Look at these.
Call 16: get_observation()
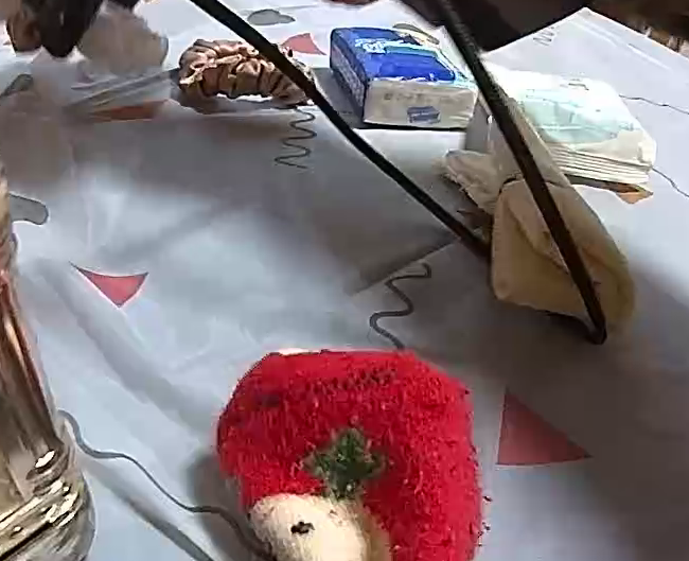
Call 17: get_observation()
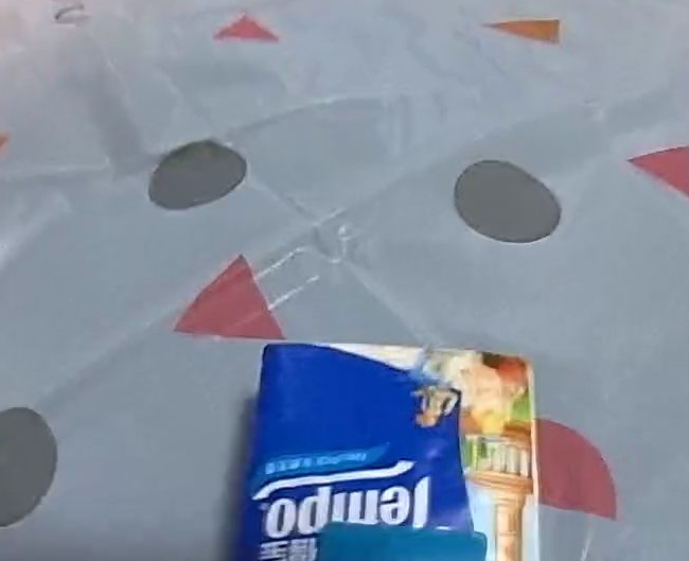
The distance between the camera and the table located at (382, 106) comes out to 21.9 cm.
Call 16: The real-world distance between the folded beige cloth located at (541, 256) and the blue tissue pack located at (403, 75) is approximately 13.2 cm.
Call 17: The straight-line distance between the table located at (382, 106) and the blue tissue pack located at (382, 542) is 15.8 cm.
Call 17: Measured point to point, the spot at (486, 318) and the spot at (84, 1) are 20.1 cm apart.
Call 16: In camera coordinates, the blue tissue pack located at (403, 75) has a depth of 28.8 cm.
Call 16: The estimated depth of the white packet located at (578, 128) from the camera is 27.0 cm.
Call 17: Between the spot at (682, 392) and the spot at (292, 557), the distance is 10.4 cm.
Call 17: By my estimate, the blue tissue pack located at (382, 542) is 9.8 cm from the camera.
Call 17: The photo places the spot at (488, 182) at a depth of 19.3 cm.
